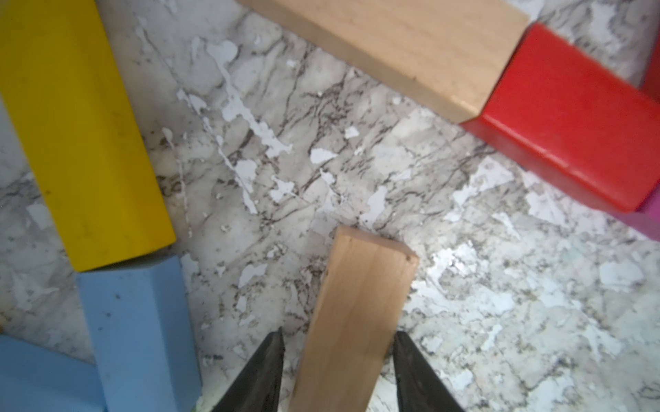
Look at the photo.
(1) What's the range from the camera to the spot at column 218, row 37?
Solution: 0.082 m.
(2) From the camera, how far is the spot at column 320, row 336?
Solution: 0.085 m.
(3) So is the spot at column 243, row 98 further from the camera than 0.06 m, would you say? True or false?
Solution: True.
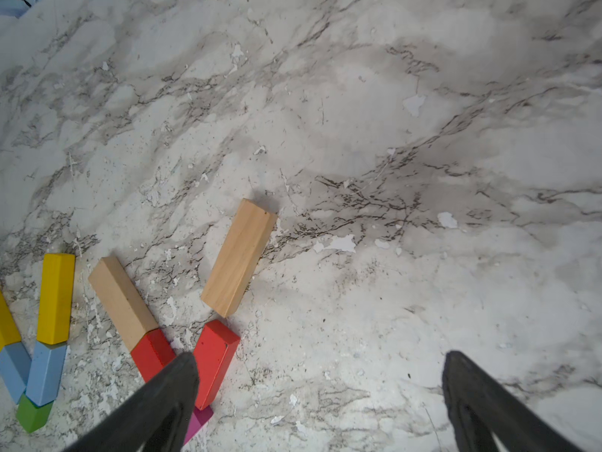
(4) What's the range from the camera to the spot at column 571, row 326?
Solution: 0.141 m.
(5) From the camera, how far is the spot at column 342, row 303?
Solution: 0.191 m.
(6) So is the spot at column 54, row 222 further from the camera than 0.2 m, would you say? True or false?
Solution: True.
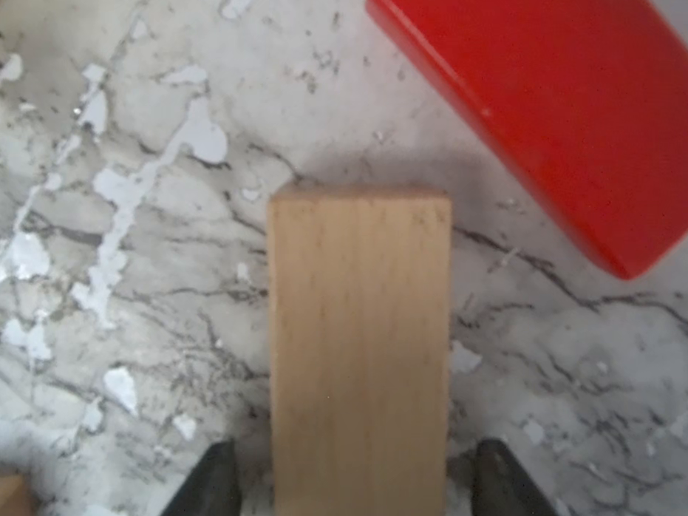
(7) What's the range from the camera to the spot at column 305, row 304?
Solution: 0.080 m.
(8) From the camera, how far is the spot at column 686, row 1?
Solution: 0.083 m.
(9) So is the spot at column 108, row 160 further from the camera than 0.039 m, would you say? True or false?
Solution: True.
